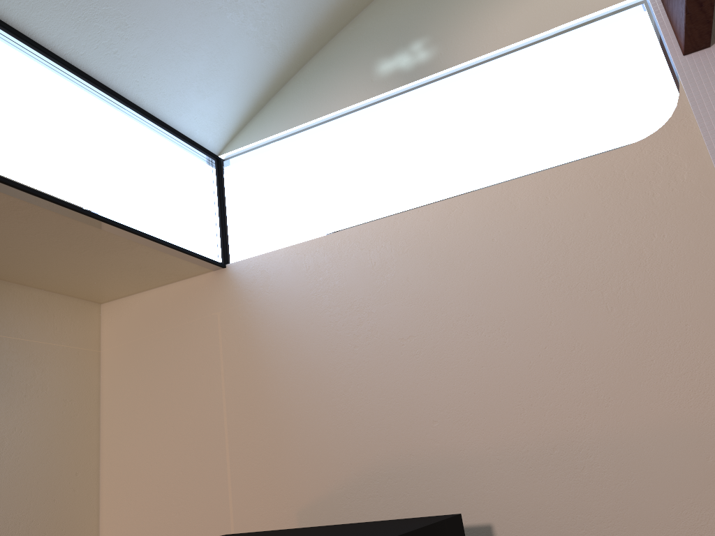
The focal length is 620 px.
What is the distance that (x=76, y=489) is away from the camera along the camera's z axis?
2817mm

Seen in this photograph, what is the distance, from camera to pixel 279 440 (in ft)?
8.42

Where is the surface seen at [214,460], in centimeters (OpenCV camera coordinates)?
(-62, 73, 269)

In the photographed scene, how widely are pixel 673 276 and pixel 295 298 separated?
1468mm

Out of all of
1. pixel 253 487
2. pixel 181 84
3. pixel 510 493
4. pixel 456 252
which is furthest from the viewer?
pixel 181 84

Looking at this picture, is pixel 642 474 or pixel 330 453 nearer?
pixel 642 474

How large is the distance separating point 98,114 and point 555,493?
7.38 feet

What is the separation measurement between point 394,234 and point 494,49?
2.94 ft

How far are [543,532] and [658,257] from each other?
3.28ft

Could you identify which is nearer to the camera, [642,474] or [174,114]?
[642,474]

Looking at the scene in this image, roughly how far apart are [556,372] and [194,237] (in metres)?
1.68

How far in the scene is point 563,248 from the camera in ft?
7.34

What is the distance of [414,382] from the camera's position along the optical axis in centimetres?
236

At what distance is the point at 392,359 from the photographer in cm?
242

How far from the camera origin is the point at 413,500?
2268 millimetres

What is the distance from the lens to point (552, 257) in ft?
7.37

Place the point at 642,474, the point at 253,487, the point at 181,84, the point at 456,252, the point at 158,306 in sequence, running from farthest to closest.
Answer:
the point at 158,306
the point at 181,84
the point at 253,487
the point at 456,252
the point at 642,474

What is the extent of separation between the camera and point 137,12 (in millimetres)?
2411

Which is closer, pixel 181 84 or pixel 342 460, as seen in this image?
pixel 342 460

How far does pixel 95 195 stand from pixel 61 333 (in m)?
0.92

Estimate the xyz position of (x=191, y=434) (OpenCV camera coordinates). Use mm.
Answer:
(-742, 635, 2769)

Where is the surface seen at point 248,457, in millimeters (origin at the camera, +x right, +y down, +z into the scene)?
(-458, 696, 2612)

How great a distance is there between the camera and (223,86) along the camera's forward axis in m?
2.88
